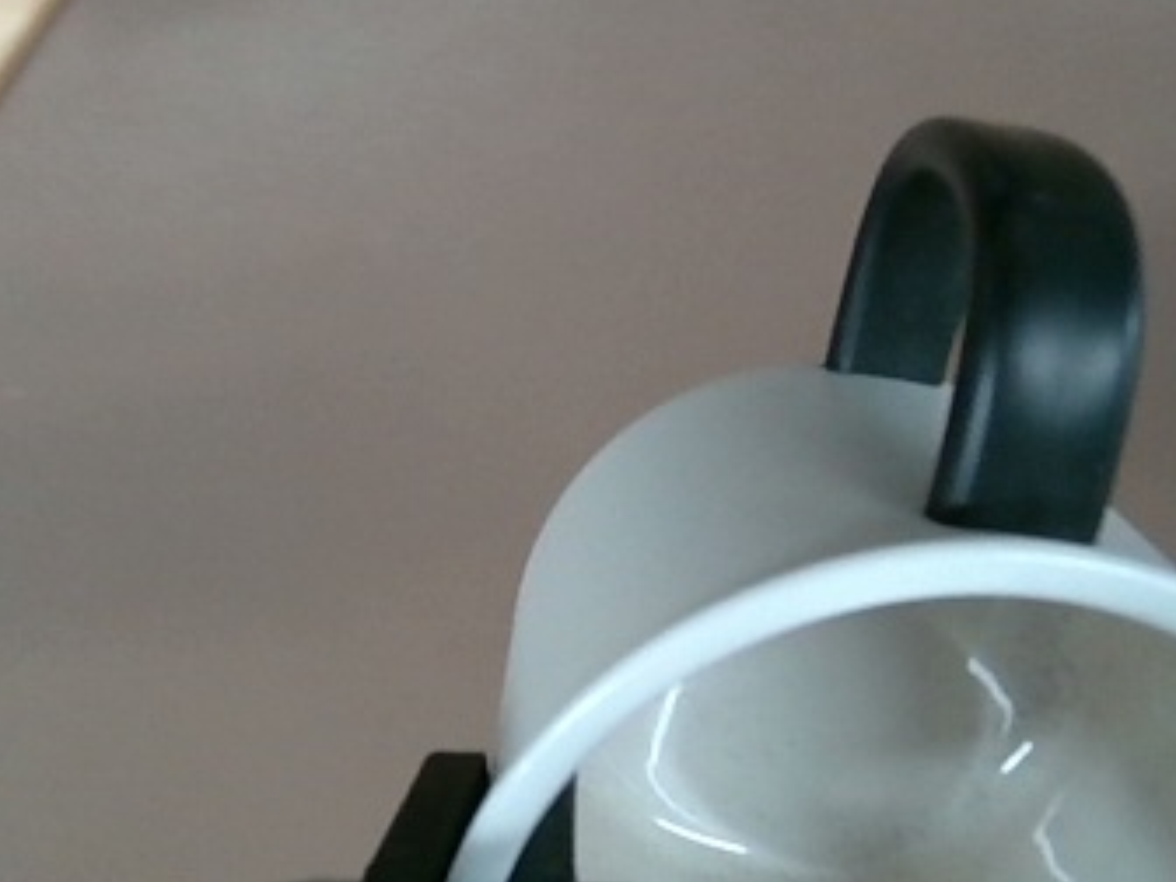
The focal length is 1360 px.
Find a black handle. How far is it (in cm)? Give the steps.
Pixel: (999, 229)
Edges: (948, 523), (1031, 129)
Size in pixels = sqrt((1031 - 948)^2 + (523 - 129)^2) = 403 px
Actual size ≈ 3.7 cm
Distance from the camera = focal length * actual size / size in pixels = 1360 * 3.7 / 403 = 12.5 cm
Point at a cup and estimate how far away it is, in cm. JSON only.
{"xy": [946, 733], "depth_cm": 19.0}
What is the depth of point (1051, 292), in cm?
11.3
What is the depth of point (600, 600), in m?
0.13
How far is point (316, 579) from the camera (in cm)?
53.3
